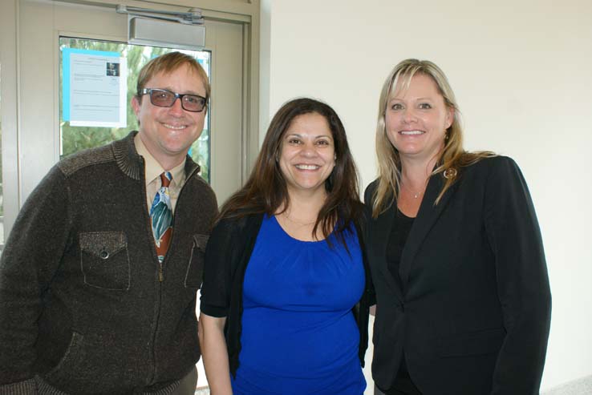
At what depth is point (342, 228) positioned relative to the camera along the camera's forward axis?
168 centimetres

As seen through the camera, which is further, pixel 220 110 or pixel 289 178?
pixel 220 110

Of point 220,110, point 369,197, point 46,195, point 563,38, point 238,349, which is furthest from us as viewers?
point 563,38

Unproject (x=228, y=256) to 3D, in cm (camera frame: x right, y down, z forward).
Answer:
(-23, 20, 156)

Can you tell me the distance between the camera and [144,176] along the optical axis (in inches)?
58.0

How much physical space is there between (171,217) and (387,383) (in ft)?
3.06

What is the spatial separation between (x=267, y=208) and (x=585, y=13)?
2.92 meters

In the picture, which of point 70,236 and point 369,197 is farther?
point 369,197

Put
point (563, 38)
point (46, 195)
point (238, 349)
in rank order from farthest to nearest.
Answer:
1. point (563, 38)
2. point (238, 349)
3. point (46, 195)

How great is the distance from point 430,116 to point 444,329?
0.71 meters

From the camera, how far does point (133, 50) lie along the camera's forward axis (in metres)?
2.29

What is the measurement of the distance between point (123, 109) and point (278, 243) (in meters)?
1.19

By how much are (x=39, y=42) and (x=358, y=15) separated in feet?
5.18

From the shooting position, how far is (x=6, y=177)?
212 cm

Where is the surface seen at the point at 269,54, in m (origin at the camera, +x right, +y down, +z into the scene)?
(-0.13, -0.72, 2.35)

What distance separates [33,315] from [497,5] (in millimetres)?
3019

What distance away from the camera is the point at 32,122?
2.15m

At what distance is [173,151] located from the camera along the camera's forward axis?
4.95ft

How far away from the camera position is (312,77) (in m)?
2.44

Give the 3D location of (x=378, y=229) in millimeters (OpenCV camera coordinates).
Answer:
(294, 115, 1683)

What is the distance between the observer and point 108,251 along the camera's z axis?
139 cm

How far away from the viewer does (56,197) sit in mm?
1318

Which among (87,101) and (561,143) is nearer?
(87,101)
